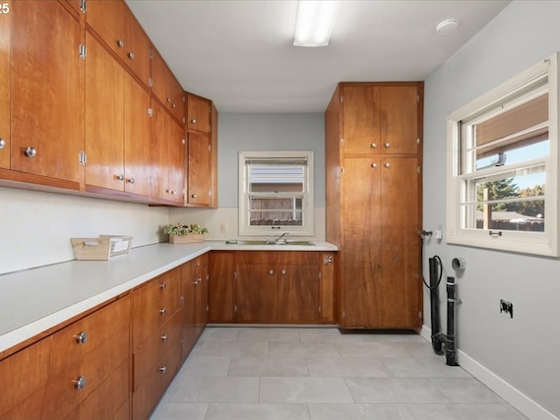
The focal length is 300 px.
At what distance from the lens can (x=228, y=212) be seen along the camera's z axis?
394cm

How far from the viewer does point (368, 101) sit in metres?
3.07

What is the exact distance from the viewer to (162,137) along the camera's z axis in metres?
2.72

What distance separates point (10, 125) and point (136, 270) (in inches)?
33.6

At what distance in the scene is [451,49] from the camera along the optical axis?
2.49 m

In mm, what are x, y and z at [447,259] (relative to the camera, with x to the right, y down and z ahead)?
(1470, 431, 2642)

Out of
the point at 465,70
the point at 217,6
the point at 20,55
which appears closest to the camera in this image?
the point at 20,55

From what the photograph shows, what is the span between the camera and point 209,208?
3789mm

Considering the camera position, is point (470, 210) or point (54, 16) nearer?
point (54, 16)

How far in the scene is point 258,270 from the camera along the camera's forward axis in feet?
10.7

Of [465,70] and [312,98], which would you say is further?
[312,98]

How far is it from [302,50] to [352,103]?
847 mm

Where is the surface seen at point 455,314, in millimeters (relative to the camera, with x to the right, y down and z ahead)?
(1468, 873, 2521)

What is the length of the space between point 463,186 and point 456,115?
0.60m

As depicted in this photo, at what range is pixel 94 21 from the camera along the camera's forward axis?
163cm

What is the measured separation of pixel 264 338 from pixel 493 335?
6.26 ft

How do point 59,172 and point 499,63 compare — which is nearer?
point 59,172

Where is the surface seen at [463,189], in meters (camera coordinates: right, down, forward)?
(1.54, -0.18, 2.54)

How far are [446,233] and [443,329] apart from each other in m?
0.85

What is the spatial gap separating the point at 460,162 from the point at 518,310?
50.0 inches

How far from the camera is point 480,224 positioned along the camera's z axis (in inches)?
93.7

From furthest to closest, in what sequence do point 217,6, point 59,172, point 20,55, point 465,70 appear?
point 465,70
point 217,6
point 59,172
point 20,55

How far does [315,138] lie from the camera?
3.92m
